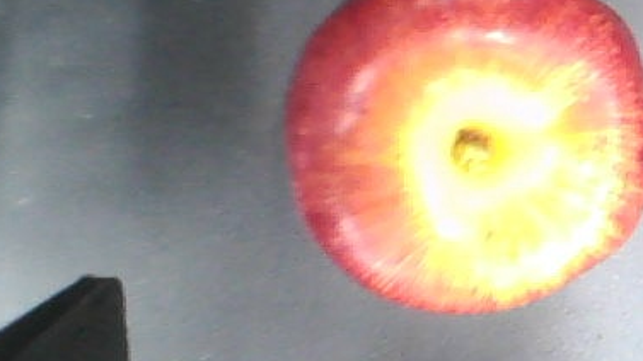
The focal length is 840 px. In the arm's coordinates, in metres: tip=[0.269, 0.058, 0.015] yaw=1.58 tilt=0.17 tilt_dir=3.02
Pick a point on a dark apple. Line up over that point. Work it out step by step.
Dark apple: at (473, 116)
Where the gripper would land: (438, 250)
Error right in the image ≈ 0.006 m
Error up in the image ≈ 0.026 m
Image right, in the arm's axes = (cos(yaw), sin(yaw)) = (cos(1.58), sin(1.58)) = (-0.009, 1.000)
Image up, in the arm's axes = (-sin(yaw), cos(yaw)) = (-1.000, -0.009)
Move = error right × image right + error up × image up = 0.006 × (-0.009, 1.000) + 0.026 × (-1.000, -0.009) = (-0.026, 0.006) m
New position = tip + move = (0.269, 0.058) + (-0.026, 0.006) = (0.243, 0.064) m
Length of the move = √((-0.026)² + 0.006²) = 0.027 m
Lined up before moving (within 0.02 m)? 0.027 ≥ 0.02, so no
